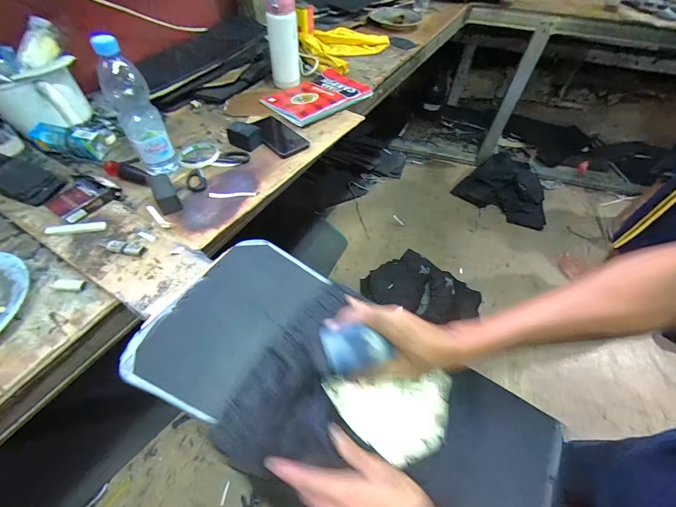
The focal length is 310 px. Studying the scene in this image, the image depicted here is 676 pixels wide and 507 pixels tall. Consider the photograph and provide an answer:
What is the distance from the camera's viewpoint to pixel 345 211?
1.629m

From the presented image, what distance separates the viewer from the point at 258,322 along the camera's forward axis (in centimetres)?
43.4

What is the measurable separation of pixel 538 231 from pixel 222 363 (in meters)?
1.703

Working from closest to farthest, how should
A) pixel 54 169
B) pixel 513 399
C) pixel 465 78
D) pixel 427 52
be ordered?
pixel 513 399, pixel 54 169, pixel 427 52, pixel 465 78

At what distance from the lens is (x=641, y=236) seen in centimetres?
114.7

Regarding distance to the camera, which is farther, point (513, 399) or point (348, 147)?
point (348, 147)

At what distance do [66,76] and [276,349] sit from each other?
0.738 meters

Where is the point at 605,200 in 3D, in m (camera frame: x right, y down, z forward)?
(1.490, -0.298, 1.752)

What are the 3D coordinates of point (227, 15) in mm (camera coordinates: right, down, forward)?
(-358, -773, 1020)

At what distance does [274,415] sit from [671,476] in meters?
0.452

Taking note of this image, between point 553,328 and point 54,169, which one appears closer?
point 553,328

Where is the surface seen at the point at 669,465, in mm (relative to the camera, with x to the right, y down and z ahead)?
(384, 246, 364)

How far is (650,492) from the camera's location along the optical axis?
1.188 ft

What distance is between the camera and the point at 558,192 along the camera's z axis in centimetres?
176.4

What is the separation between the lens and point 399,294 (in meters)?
1.183

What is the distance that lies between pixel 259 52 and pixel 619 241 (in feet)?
4.627

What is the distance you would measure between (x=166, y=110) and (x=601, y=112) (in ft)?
7.821

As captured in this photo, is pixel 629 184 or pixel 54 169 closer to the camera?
pixel 54 169

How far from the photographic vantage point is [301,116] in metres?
0.744

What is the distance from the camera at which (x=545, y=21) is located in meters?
1.395

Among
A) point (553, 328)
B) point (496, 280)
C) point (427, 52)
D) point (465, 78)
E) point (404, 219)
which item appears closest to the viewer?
point (553, 328)

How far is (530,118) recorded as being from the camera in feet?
6.209

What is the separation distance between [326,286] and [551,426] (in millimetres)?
324
